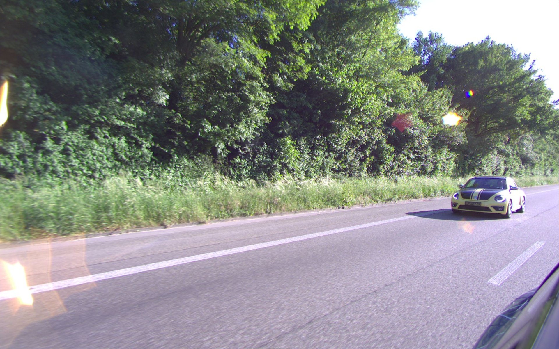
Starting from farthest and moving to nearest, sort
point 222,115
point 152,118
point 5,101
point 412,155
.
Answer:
point 412,155
point 222,115
point 152,118
point 5,101

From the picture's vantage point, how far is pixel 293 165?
14517 millimetres

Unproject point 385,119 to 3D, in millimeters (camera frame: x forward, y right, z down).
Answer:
(23582, 8942, -4031)

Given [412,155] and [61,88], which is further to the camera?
[412,155]

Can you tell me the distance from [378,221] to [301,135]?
8072 millimetres

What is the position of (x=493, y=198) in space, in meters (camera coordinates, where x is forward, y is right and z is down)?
(10.27, 7.73, 0.95)

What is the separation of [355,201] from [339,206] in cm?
128

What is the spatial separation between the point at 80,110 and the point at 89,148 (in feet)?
3.93

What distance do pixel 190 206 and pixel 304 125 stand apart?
30.3 feet

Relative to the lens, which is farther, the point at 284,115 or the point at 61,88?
the point at 284,115

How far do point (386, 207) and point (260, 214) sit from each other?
6054mm

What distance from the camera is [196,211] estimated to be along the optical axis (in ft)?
27.5

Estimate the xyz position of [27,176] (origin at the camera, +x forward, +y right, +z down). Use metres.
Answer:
(7.61, -6.54, 0.14)

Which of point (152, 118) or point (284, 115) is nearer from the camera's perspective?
point (152, 118)

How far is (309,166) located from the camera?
52.1 ft

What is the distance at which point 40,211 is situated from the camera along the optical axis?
629 centimetres

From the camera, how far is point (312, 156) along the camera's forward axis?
1633 cm

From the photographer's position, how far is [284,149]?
47.1 ft

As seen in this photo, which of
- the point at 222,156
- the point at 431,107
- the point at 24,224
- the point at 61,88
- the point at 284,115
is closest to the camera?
the point at 24,224

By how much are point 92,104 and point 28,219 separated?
4.69 m

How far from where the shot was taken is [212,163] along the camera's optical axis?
44.4 ft

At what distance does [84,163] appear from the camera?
30.5 feet

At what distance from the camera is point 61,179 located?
29.3 feet
